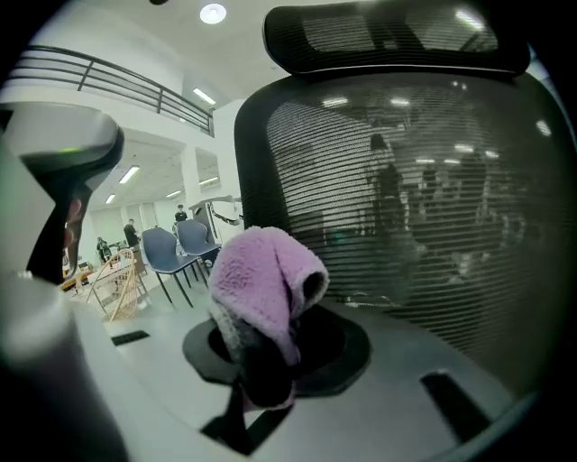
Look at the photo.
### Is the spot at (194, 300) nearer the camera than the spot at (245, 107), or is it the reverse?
The spot at (245, 107).

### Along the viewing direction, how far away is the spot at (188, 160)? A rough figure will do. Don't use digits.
Two hundred twenty-five centimetres.

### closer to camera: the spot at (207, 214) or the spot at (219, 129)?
The spot at (207, 214).

